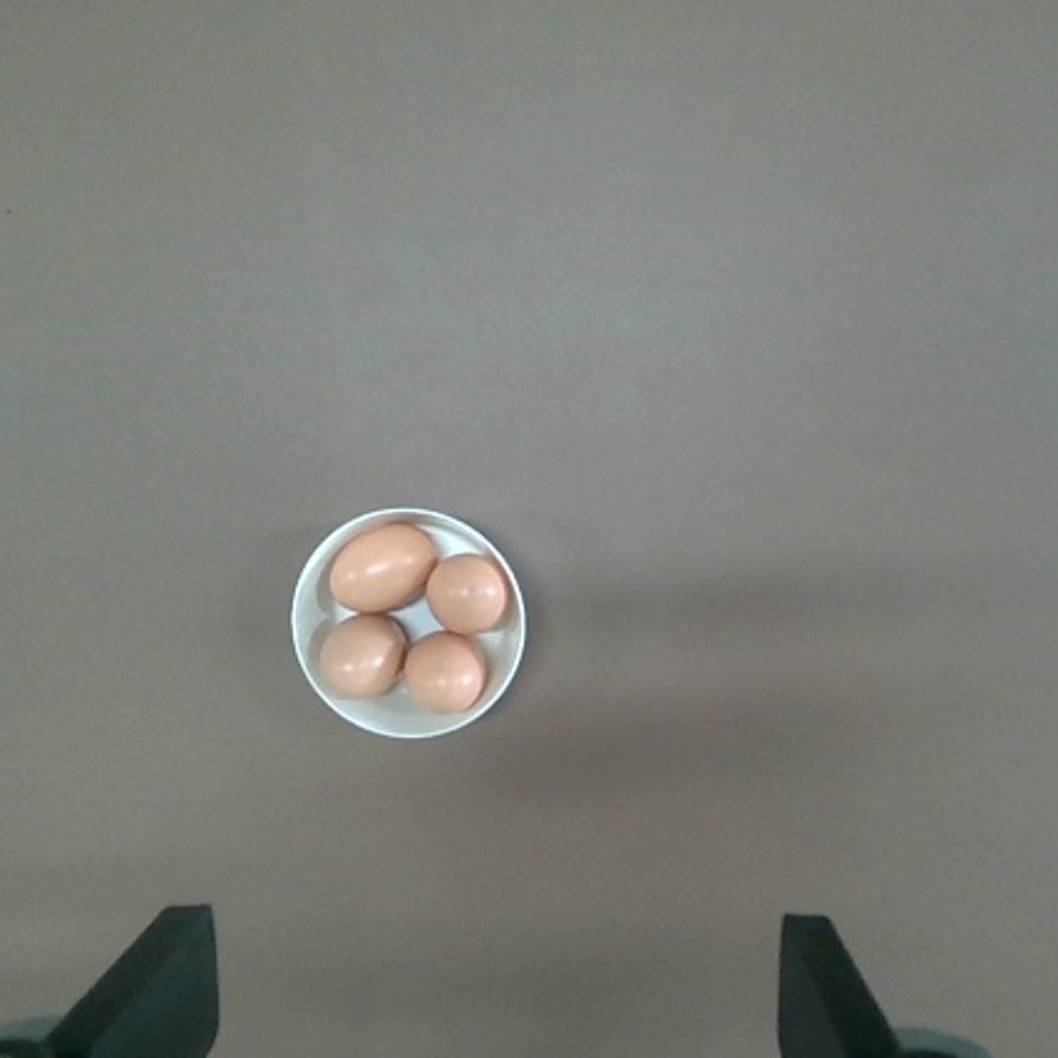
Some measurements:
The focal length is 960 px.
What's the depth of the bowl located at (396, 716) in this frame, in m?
About 0.502 m.
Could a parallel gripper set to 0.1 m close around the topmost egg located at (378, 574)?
yes
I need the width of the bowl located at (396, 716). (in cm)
Looks like 12.1 cm.
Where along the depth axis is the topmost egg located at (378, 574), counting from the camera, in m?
It's 0.492 m away.
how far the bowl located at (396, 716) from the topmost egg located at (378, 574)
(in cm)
roughly 7.5 cm
